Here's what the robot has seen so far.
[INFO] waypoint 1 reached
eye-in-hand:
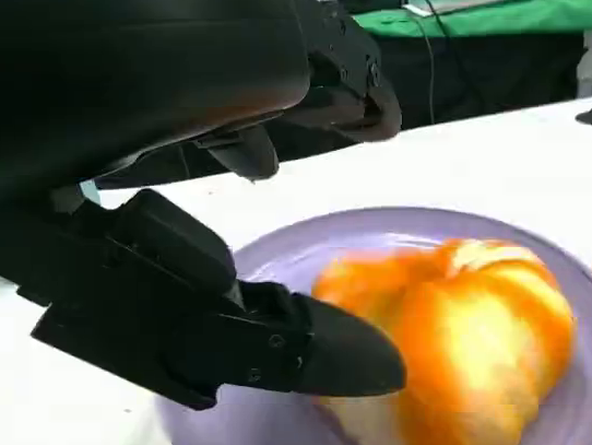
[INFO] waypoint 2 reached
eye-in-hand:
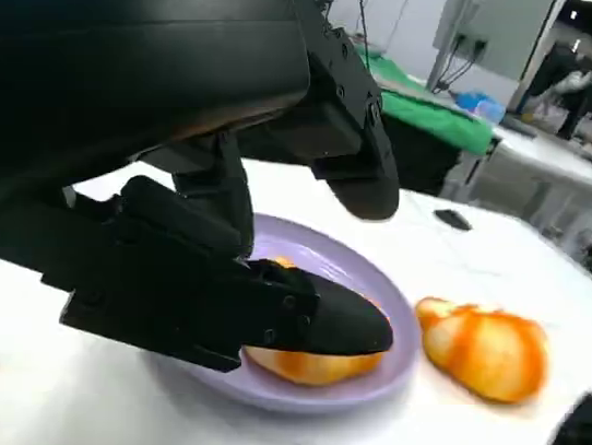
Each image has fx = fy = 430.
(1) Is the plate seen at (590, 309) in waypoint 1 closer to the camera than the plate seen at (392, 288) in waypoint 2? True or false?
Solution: true
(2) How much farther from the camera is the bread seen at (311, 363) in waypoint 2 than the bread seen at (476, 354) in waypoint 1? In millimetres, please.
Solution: 113 millimeters
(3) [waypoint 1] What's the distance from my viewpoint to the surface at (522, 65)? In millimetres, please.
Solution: around 728 millimeters
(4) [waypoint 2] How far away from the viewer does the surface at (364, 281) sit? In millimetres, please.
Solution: around 360 millimeters
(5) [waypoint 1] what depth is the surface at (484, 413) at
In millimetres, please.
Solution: around 127 millimeters
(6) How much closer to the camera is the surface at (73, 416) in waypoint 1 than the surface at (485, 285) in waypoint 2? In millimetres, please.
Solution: 255 millimeters
